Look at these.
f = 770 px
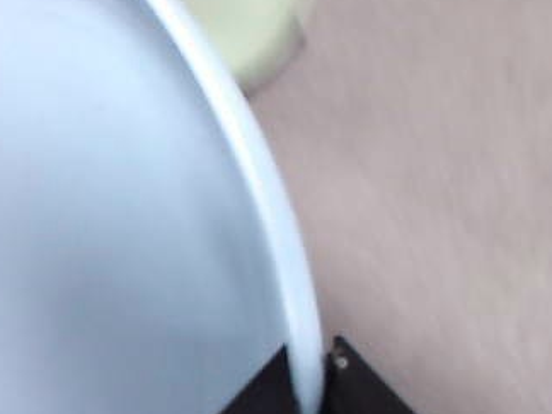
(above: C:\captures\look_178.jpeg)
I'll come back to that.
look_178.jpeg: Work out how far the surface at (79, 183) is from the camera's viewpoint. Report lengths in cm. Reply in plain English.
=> The camera sees the surface at (79, 183) at a depth of 16.8cm.
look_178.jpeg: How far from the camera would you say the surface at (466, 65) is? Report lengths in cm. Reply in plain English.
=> The surface at (466, 65) is at a depth of 48.7cm.
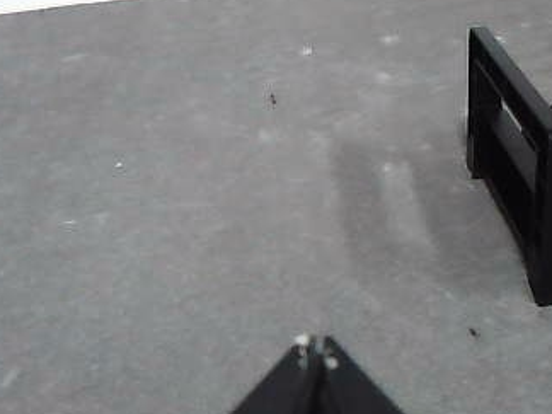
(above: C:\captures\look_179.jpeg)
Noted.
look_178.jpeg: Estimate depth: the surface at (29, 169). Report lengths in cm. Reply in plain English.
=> The image puts the surface at (29, 169) at a depth of 17.6cm.
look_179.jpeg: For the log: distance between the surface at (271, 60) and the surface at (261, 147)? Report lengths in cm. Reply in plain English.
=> The distance separating the surface at (271, 60) and the surface at (261, 147) is roughly 14.5cm.
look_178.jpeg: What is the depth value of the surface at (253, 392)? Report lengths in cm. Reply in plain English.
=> The camera sees the surface at (253, 392) at a depth of 10.9cm.
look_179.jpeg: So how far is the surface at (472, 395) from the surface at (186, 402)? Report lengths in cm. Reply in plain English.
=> In the real scene, the surface at (472, 395) and the surface at (186, 402) are separated by 10.8cm, point to point.
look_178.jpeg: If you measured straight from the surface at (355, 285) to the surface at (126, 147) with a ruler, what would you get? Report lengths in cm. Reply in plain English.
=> Straight-line distance, the surface at (355, 285) to the surface at (126, 147): 28.6cm.
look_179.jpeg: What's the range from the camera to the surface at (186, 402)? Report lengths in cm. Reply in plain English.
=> The camera is separated from the surface at (186, 402) by 29.8cm.
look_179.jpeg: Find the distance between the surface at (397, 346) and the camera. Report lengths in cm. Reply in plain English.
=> Along the camera's viewing axis, the surface at (397, 346) is 30.7cm out.
